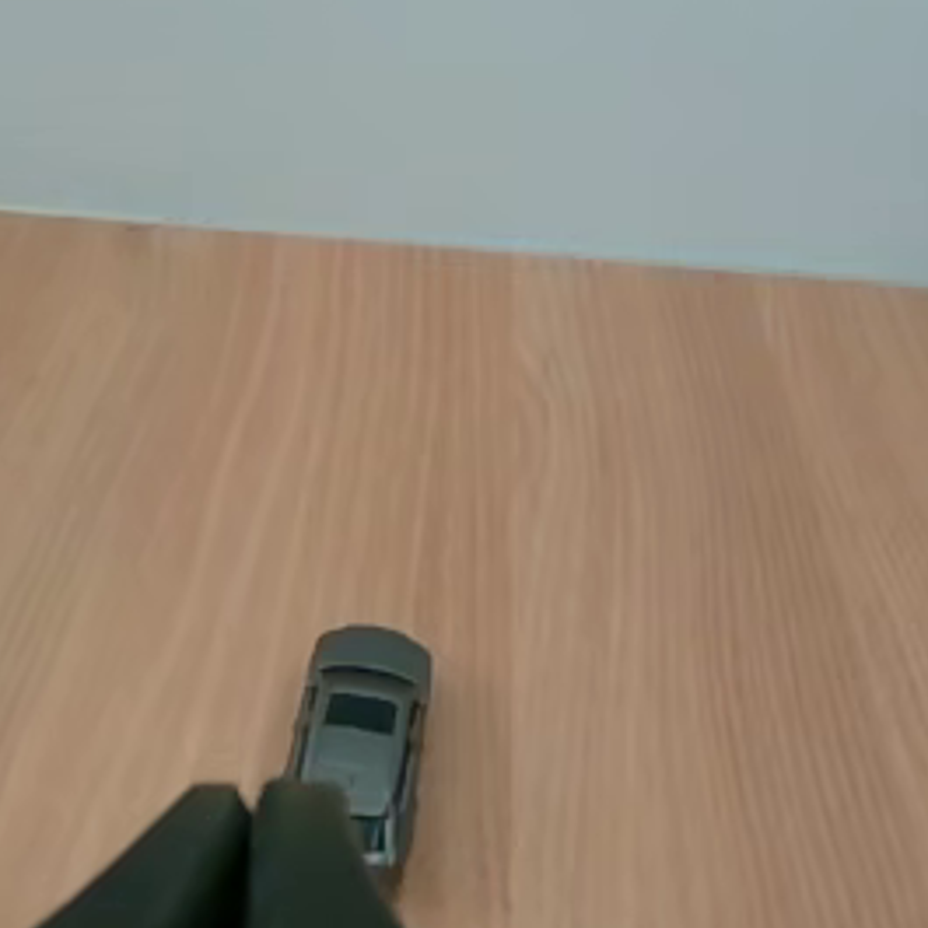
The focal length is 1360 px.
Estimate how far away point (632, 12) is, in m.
0.42
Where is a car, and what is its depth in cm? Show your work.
Location: (362, 709)
Endpoints: (295, 745), (417, 762)
Apparent span = √((417 - 295)² + (762 - 745)²) = 123 px
True span ≈ 2.4 cm
Distance = focal length × true span / apparent span = 1360 × 2.4 / 123 = 26.5 cm
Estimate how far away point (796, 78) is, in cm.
43.3
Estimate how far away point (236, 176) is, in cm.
46.4
